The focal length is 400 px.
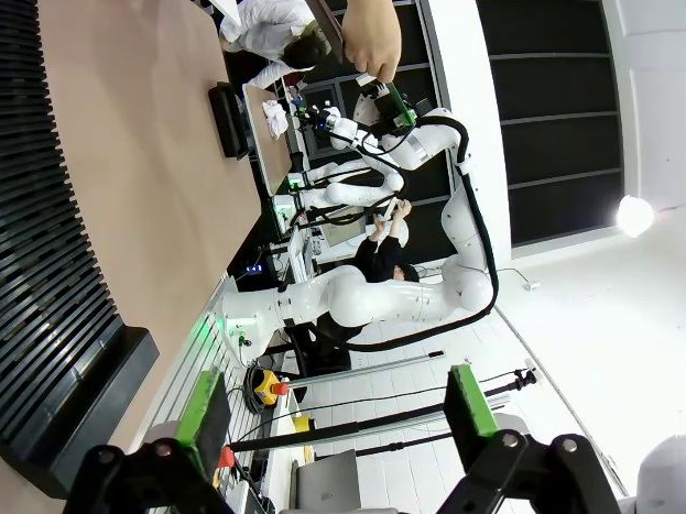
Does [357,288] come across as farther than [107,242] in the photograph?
Yes

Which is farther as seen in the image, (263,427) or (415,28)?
(415,28)

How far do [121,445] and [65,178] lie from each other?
9.23 inches

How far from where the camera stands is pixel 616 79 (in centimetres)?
450.5

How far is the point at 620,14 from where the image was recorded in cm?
381.0

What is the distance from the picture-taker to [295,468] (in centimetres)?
115.7

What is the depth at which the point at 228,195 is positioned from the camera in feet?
2.747

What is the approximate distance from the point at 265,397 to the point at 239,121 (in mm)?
749

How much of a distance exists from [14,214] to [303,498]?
1.139 m

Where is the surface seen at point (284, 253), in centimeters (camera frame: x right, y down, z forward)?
(-35.1, -2.0, 238.7)

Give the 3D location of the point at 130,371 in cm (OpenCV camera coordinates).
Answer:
(-17.0, 9.1, 27.9)

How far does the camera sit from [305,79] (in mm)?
4612

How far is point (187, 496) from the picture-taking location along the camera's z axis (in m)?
0.078

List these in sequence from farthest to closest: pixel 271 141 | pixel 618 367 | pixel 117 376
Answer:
pixel 618 367
pixel 271 141
pixel 117 376

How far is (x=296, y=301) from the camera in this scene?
1037 millimetres

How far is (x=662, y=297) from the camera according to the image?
3.651m

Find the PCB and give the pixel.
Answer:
[398,100]

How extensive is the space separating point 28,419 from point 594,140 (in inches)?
250.44
